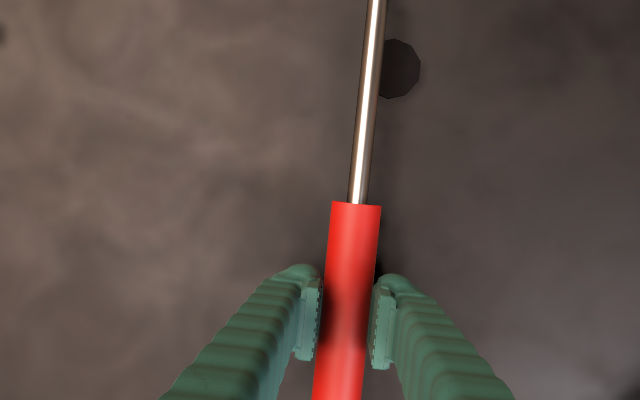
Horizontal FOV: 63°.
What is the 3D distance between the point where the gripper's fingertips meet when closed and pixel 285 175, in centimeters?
9.1

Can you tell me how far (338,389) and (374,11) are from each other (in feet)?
0.680

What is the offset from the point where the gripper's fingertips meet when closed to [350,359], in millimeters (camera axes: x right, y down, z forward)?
(2, 22, -13)

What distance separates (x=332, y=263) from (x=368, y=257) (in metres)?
0.020

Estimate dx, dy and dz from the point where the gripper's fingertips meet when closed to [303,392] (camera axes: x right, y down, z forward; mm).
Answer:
(-25, 56, 29)

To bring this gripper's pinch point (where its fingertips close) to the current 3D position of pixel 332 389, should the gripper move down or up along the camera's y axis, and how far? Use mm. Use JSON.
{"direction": "down", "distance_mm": 39}

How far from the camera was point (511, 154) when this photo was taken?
31.5 cm

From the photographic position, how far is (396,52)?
0.312 metres

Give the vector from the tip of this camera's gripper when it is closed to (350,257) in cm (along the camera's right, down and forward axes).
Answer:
(0.2, -3.3, -1.5)

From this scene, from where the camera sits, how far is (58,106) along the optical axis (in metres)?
0.327

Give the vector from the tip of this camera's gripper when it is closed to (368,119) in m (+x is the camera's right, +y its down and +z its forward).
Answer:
(0.012, -0.109, -0.009)

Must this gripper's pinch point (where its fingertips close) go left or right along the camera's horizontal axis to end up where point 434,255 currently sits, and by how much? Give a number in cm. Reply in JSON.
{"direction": "right", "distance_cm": 5.6}

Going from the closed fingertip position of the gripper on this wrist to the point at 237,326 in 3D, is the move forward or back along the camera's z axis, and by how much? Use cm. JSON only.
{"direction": "back", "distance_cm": 10.4}

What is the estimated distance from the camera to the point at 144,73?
324mm

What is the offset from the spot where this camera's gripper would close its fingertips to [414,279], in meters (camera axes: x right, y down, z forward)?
(0.044, -0.015, 0.024)

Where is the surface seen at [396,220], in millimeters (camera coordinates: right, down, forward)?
(47, 13, 319)

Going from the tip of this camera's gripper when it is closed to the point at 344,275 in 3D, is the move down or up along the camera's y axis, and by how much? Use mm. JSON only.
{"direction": "up", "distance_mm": 24}

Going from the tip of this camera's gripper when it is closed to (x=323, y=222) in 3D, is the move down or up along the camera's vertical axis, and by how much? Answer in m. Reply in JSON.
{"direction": "up", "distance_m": 0.050}

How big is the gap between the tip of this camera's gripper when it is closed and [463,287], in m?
0.078

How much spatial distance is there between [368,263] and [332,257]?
0.065ft
